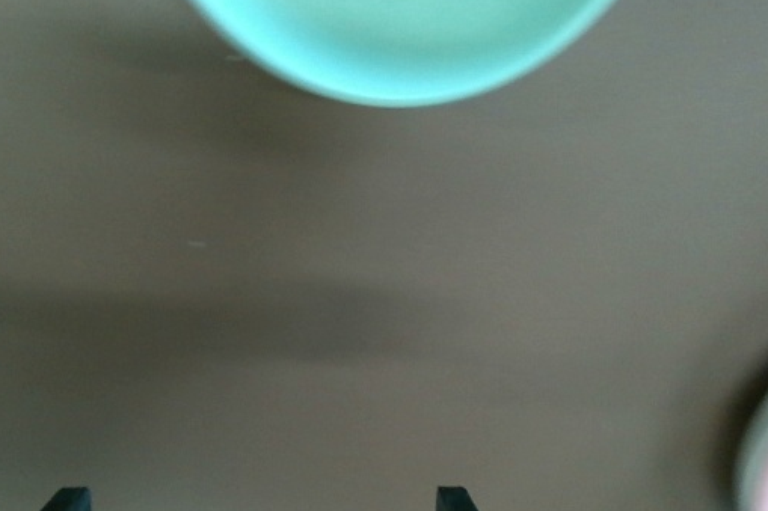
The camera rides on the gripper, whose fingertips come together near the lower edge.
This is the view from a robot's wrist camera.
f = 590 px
<question>Is the green bowl at pixel (368, 8) inside 200 mm of the manipulator's finger tips? Write 1 for yes and 0 for no.</question>
<answer>1</answer>
